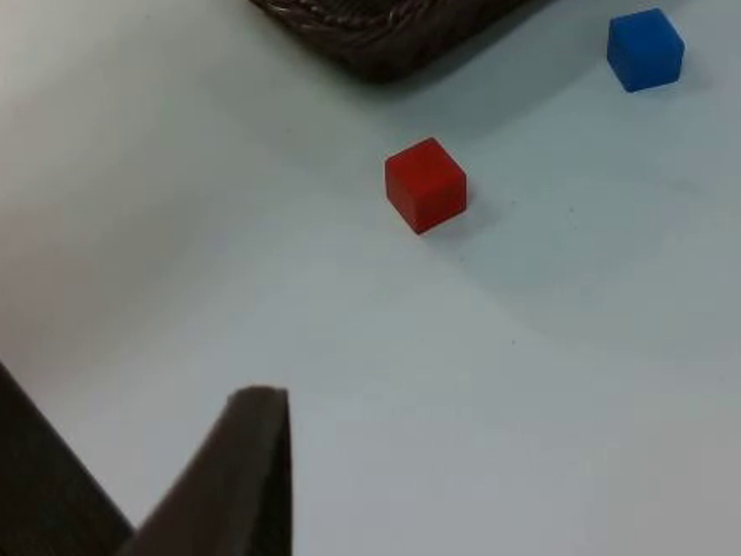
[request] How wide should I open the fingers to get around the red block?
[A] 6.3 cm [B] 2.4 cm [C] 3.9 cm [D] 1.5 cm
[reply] C
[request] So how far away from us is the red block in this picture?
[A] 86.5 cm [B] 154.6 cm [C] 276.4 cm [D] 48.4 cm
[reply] D
